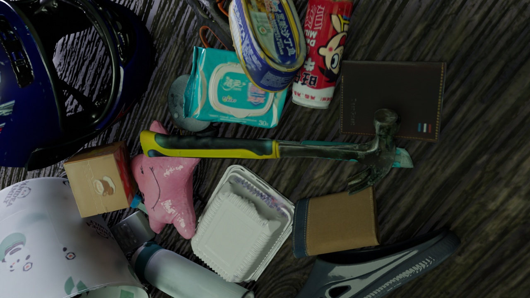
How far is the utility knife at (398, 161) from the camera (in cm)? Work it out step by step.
Opposite edges: (301, 143), (409, 154)
Physical span across the view ≈ 14.8 cm
Span in pixels = √((409 - 301)² + (154 - 143)²) = 109 px
Focal length ≈ 380 px
Depth = focal length · physical span / span in pixels = 380 · 14.8 / 109 = 51.6 cm
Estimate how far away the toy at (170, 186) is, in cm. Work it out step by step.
Opposite edges: (161, 123), (155, 232)
Physical span across the view ≈ 17.6 cm
Span in pixels = √((161 - 155)² + (232 - 123)²) = 109 px
Depth = focal length · physical span / span in pixels = 380 · 17.6 / 109 = 61.4 cm
